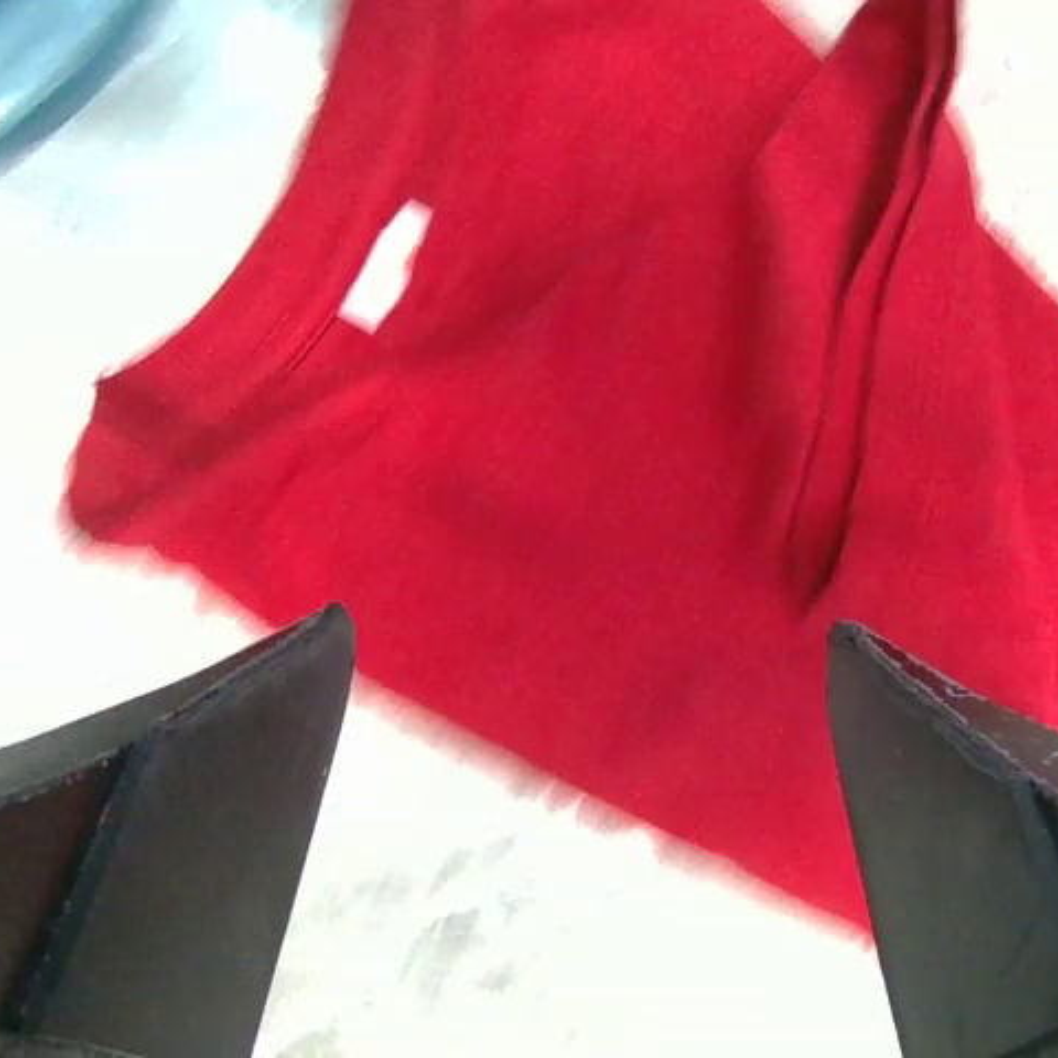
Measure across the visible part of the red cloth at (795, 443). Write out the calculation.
True span ≈ 22.3 cm
Endpoints: (609, 801), (955, 136)
Span in the image = √((955 - 609)² + (801 - 136)²) = 750 px
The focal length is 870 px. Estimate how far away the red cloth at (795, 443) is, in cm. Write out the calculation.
Depth = focal length × true span / span in the image = 870 × 22.3 / 750 = 25.9 cm
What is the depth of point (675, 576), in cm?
25.6
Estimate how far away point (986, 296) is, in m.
0.249
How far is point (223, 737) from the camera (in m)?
0.102
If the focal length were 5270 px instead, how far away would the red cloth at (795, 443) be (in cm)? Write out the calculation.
Depth = focal length × true span / span in the image = 5270 × 22.3 / 750 = 156.7 cm
